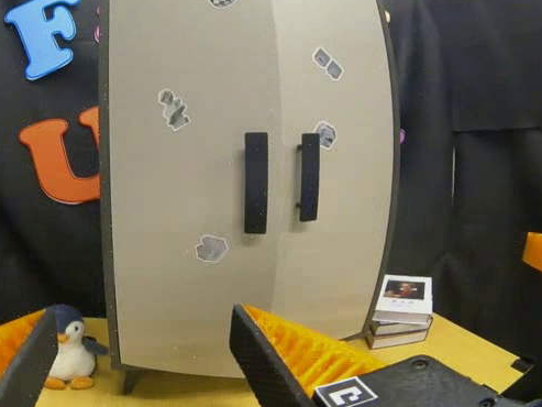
Identify the one closer to the camera: pixel 164,0 or the small toy penguin at 74,345.
Pixel 164,0.
Identify the one closer to the camera: the shoe cabinet at 250,141 or pixel 175,304.
The shoe cabinet at 250,141.
Identify the one closer to the camera: pixel 62,327 or pixel 319,19.
Pixel 319,19.
If I'm looking through this camera, how far away is pixel 65,61? Measure in cm. No need to be exact. Write numbers in words.
Eighty-nine centimetres.
For this image, determine the depth of pixel 9,233. Measure in cm. No need to be exact. Write numbers in words.
Ninety-two centimetres.
What's the 3D distance pixel 319,19 to the small toy penguin at 74,345? Measure in cm. No need to be exact. Write numbers in words.
Eighty-two centimetres.
